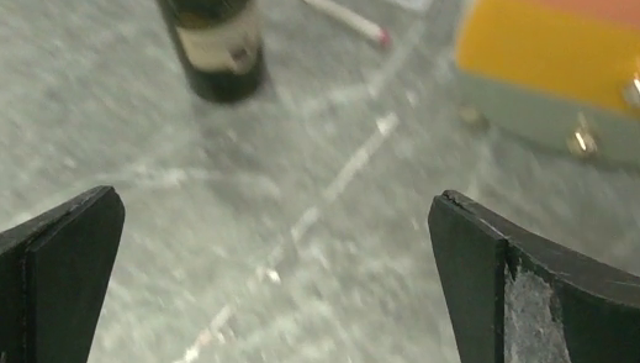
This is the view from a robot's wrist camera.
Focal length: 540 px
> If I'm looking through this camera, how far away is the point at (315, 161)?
46.4 cm.
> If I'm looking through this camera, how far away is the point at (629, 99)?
33.9 cm.
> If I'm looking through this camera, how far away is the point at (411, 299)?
42.5 cm.
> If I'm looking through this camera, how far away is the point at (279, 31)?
51.2 cm.
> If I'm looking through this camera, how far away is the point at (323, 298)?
42.4 cm.
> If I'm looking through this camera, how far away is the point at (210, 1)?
34.6 cm.
